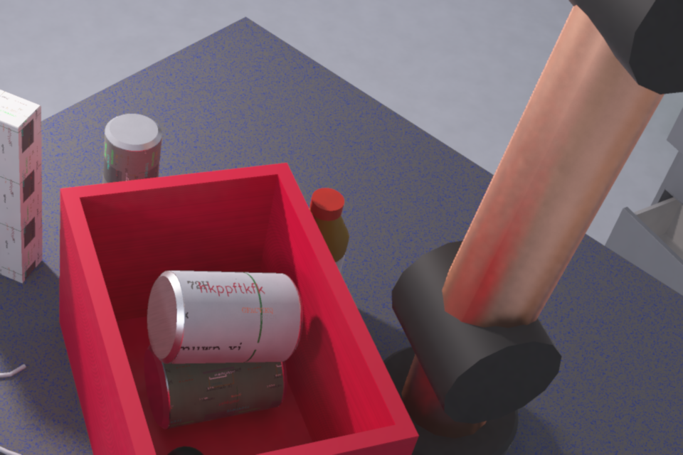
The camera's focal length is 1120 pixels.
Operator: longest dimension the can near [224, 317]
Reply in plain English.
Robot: The longest side of the can near [224, 317] is approximately 13 cm.
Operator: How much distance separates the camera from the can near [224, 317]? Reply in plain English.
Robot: Along the camera's viewing axis, the can near [224, 317] is 88 cm out.
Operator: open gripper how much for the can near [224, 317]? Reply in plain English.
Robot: The real width of the can near [224, 317] is roughly 7 cm.
